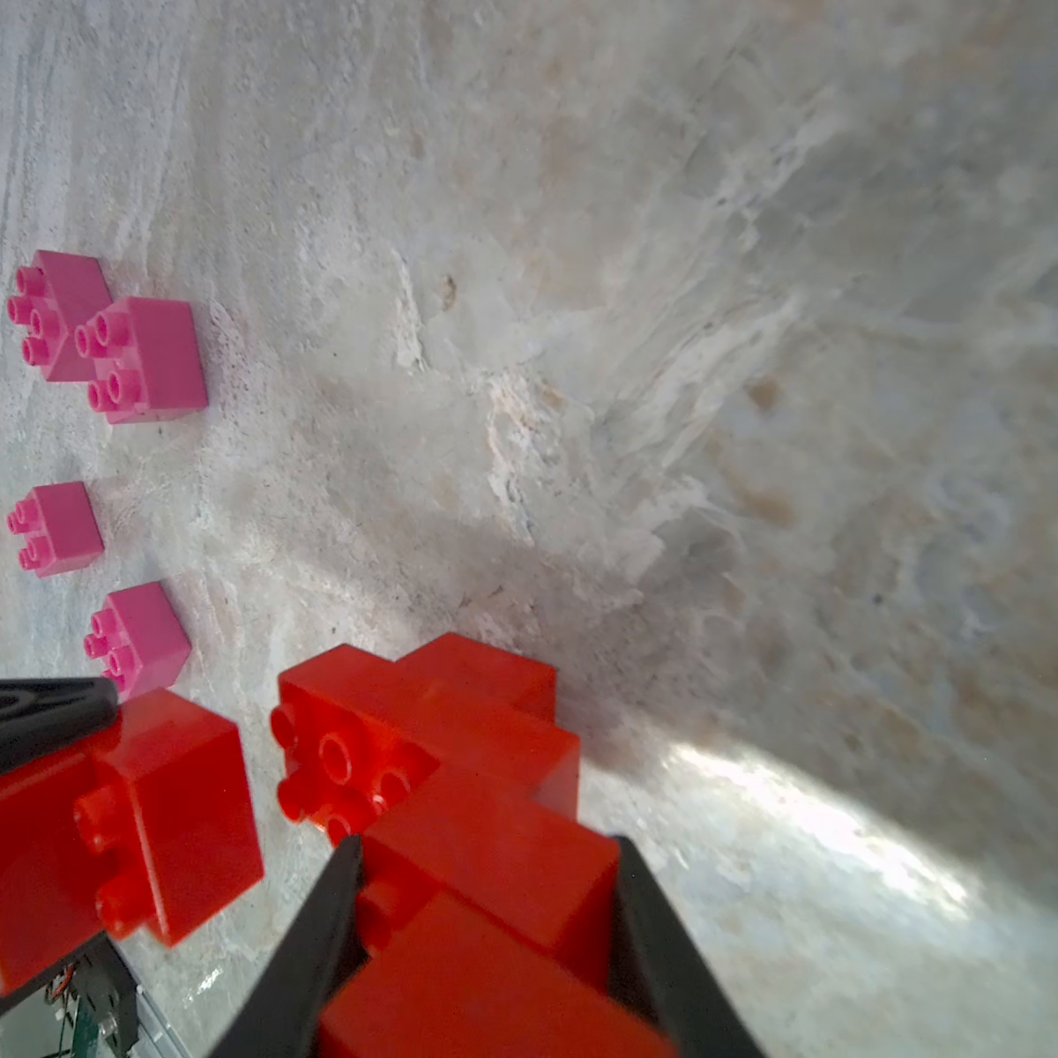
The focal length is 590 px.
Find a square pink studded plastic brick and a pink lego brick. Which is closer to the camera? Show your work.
Square pink studded plastic brick: pixel (135, 339), depth ≈ 17.7 cm
Pink lego brick: pixel (53, 516), depth ≈ 25.6 cm
Depths: 17.7 < 25.6
Closer: square pink studded plastic brick
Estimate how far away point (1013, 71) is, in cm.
7.3
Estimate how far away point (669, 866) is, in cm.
12.3
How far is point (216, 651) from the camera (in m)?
0.221
